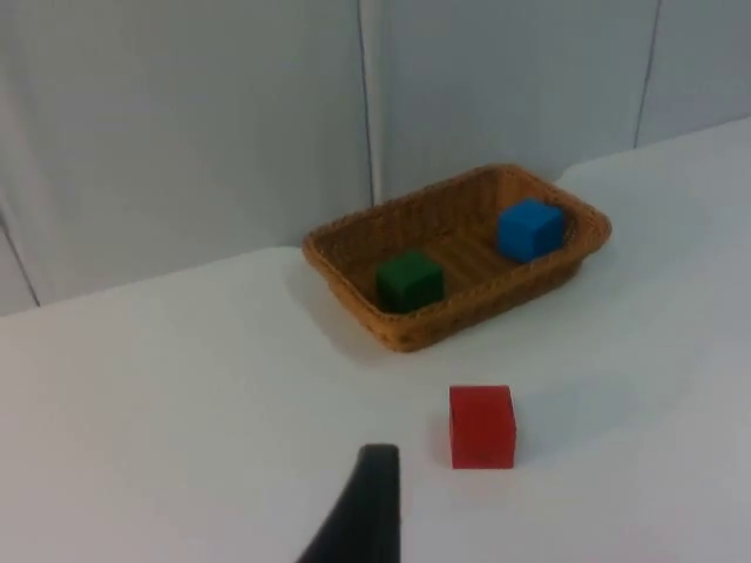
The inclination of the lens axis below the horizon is 36°.
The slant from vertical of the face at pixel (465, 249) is 90°.
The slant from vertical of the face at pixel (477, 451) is 3°.
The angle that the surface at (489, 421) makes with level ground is 4°.
